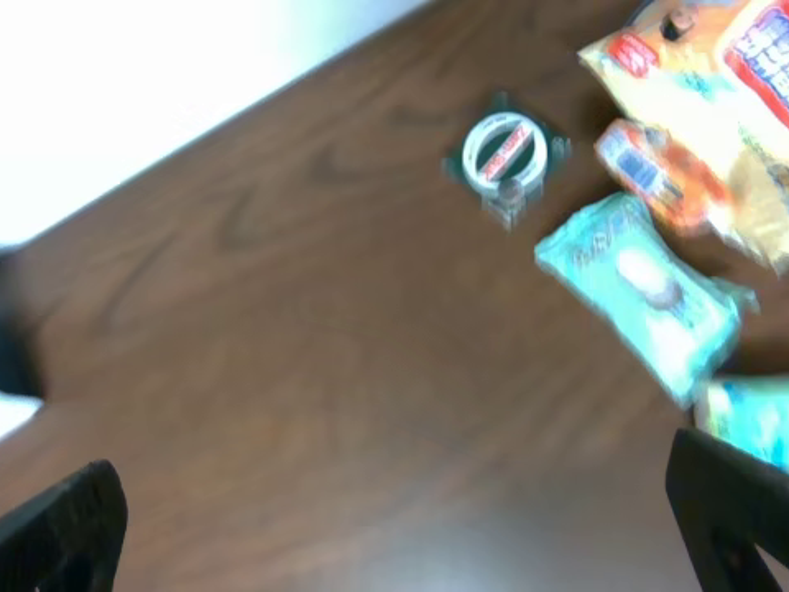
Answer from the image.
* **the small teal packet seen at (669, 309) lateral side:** right
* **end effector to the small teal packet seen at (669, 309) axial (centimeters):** 22.3
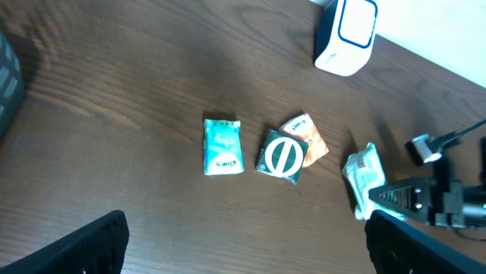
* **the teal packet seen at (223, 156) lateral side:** left
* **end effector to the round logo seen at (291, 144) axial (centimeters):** 24.8
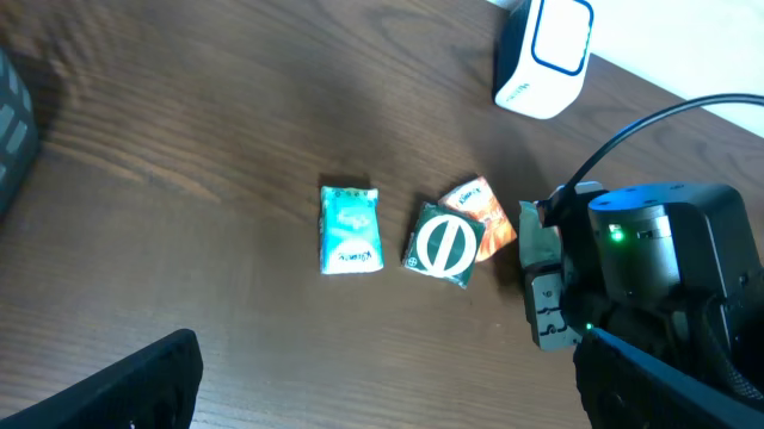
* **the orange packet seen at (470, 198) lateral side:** right
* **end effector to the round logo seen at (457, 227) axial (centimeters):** 24.8
